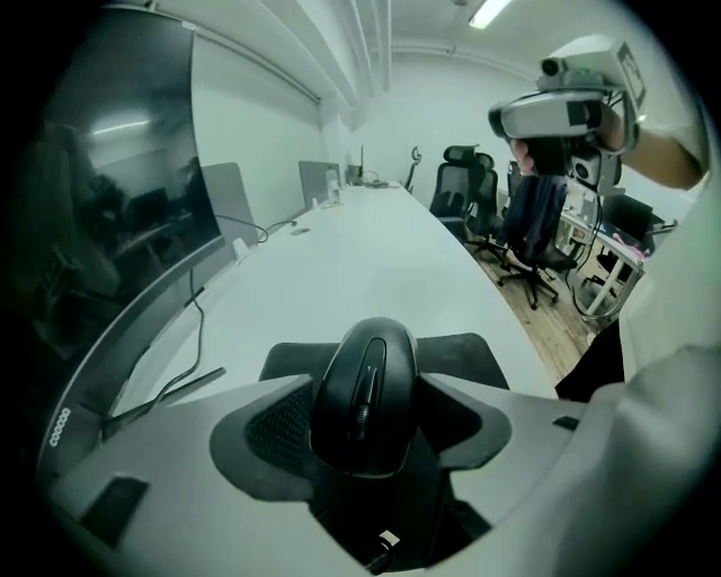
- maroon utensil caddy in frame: False.
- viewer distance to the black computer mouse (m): 0.09
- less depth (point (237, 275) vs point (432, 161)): point (237, 275)
